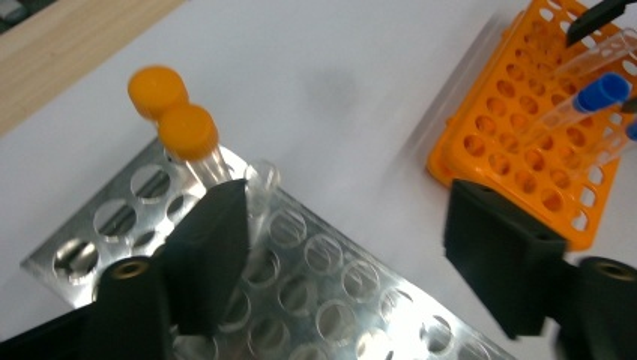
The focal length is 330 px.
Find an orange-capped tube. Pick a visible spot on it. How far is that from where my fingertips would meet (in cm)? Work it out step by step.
Where the fingertips would meet: pixel (346, 201), depth: about 11.4 cm
Orange-capped tube: pixel (188, 137), depth: about 12.1 cm
Forward = object depth - fingertip depth = 12.1 - 11.4 = 0.7 cm
Right of the fingertips: about -5.8 cm
Down from the fingertips: about -2.3 cm
Distance = sqrt(forward^2 + right^2 + down^2) = sqrt(0.7^2 + (-5.8)^2 + (-2.3)^2) = 6.3 cm
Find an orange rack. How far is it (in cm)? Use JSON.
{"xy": [478, 153], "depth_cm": 24.2}
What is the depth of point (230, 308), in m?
0.153
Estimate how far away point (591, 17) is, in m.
0.251
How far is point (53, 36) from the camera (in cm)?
28.8
